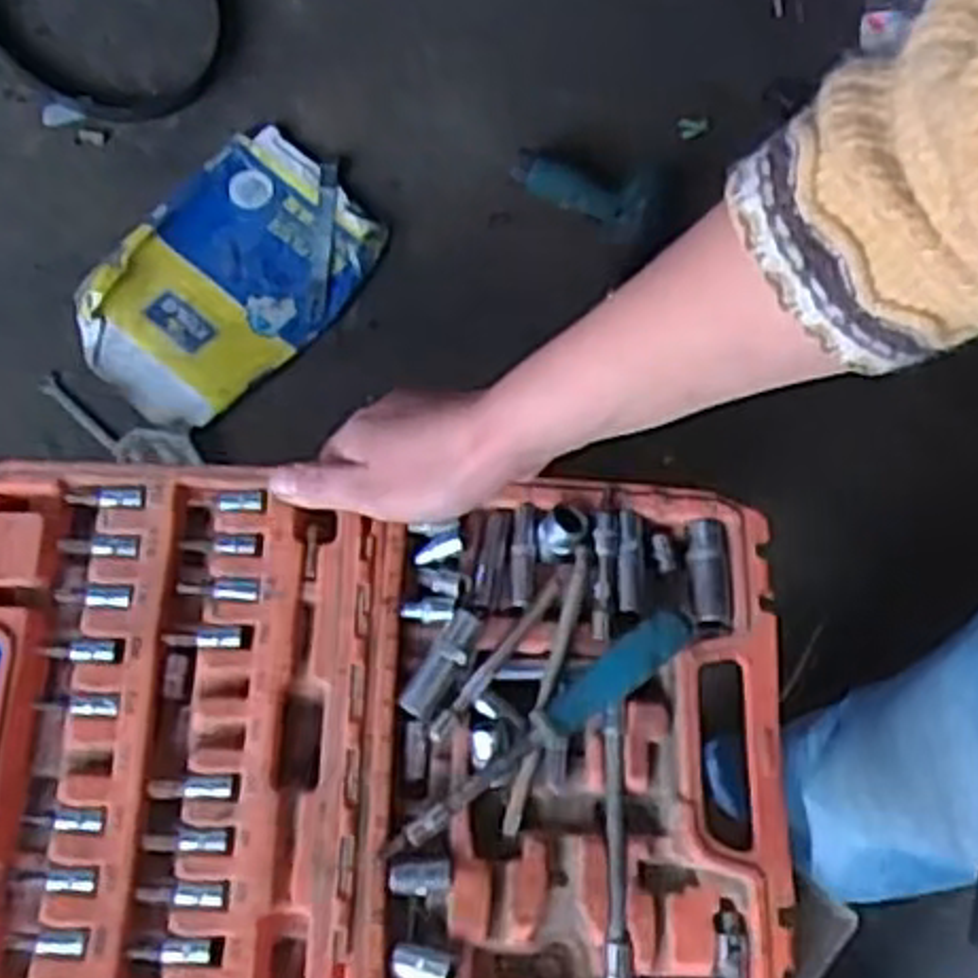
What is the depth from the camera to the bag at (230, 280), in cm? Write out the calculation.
Opposite edges: (100, 381), (333, 168)
Actual span across the view ≈ 35.2 cm
Span in the image = √((333 − 100)² + (381 − 168)²) = 316 px
Focal length ≈ 1260 px
Depth = focal length × actual span / span in the image = 1260 × 35.2 / 316 = 140.4 cm
